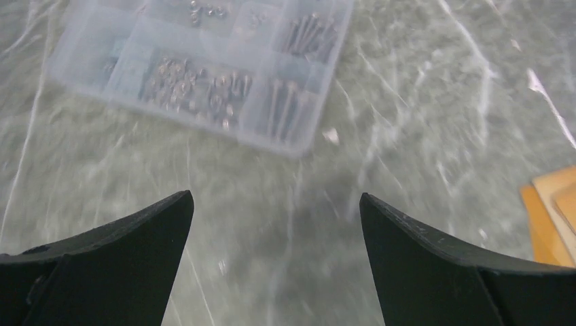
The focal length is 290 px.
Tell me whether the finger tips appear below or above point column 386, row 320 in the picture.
Above.
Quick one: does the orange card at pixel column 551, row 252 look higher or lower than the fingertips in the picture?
Lower.
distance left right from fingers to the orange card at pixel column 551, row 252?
Right: 0.201 meters.
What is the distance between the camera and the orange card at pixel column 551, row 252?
0.215 meters.
